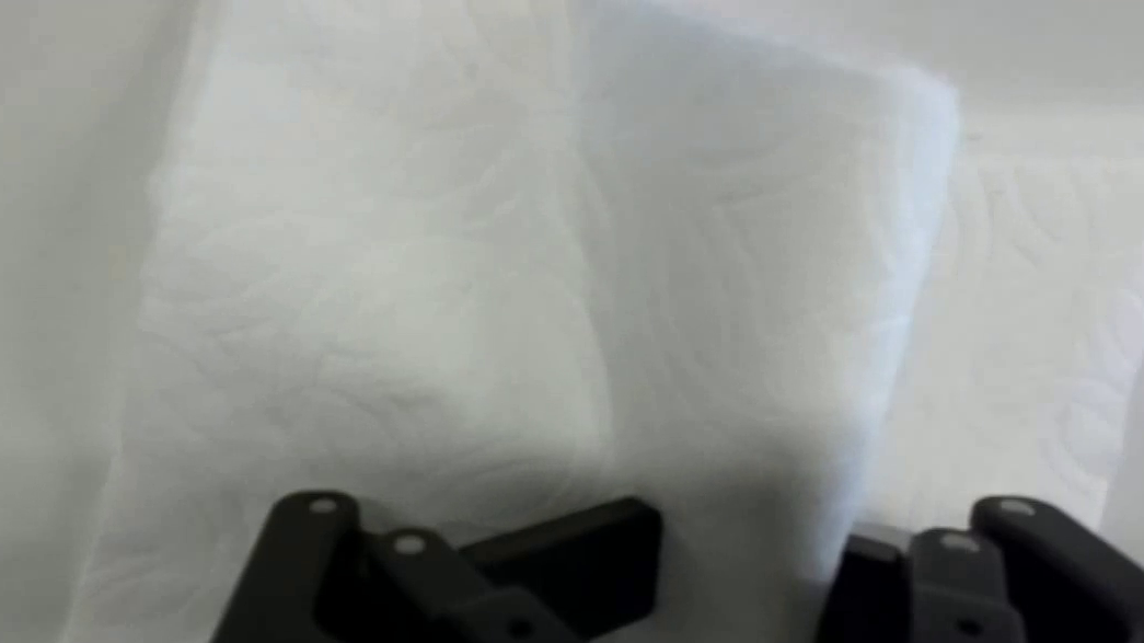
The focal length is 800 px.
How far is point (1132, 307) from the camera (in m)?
0.169
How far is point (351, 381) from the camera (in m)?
0.148
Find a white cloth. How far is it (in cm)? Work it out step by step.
Pixel: (536, 266)
Opposite edges: (140, 334), (857, 499)
Size in pixels = √((857 - 140)² + (499 - 334)²) = 736 px
Real size ≈ 12.8 cm
Distance = focal length × real size / size in pixels = 800 × 12.8 / 736 = 13.9 cm
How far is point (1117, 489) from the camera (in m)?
0.187
